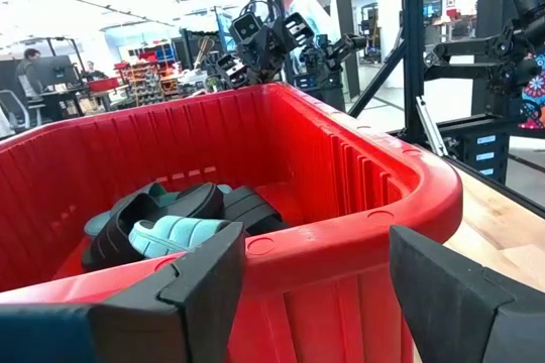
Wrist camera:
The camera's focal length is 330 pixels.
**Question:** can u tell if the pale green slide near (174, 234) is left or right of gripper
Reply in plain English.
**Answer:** With respect to the fingers, the pale green slide near (174, 234) is located on the left.

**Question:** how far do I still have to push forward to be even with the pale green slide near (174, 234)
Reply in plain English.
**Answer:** Counting only the direction the gripper points, the pale green slide near (174, 234) is ahead of the jaw tips by 18.6 cm.

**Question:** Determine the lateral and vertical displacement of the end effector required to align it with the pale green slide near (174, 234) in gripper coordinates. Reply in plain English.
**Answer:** In the end effector's frame, pointing the fingers straight at the pale green slide near (174, 234) calls for a shift of 12.7 cm left and 9.9 cm down.

